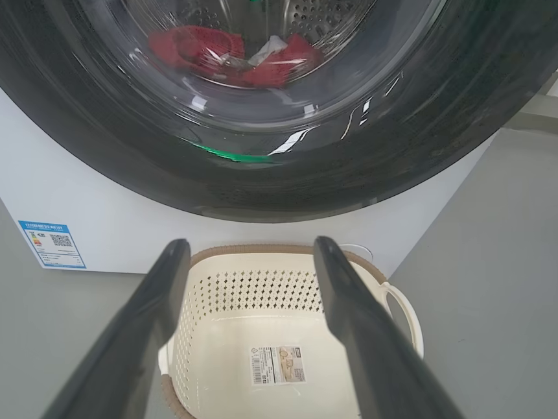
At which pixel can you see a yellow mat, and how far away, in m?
not found
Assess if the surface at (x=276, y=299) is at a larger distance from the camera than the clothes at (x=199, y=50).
yes
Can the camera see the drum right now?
yes
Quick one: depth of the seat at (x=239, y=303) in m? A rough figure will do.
no seat visible
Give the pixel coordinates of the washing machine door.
(x=96, y=119)
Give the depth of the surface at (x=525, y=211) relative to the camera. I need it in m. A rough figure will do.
0.86
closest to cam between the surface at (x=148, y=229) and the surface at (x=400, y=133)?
surface at (x=400, y=133)
